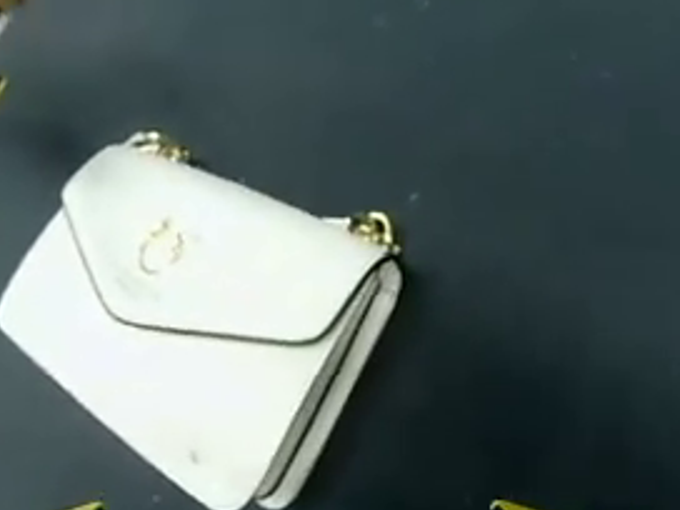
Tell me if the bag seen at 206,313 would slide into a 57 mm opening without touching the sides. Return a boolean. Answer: false
